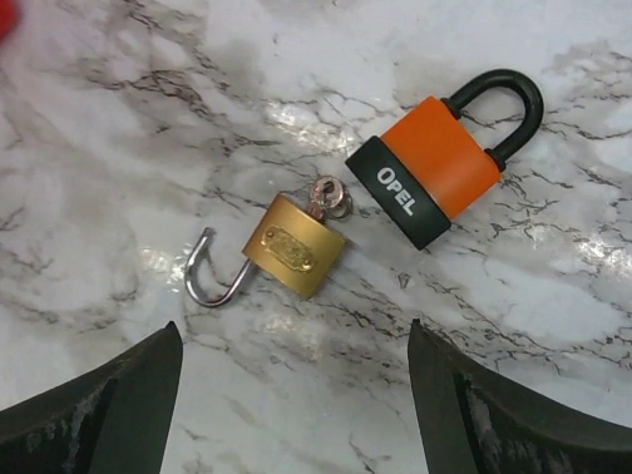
<question>With pixel x growing to the right, is the x of the brass padlock located at (x=291, y=245) minus the x of the orange padlock located at (x=425, y=169) positive or negative?</question>
<answer>Negative</answer>
<question>Compared with panning right, does panning the camera left carry less or more chance of the orange padlock located at (x=425, y=169) blocking the middle of the view?</question>
<answer>Less</answer>
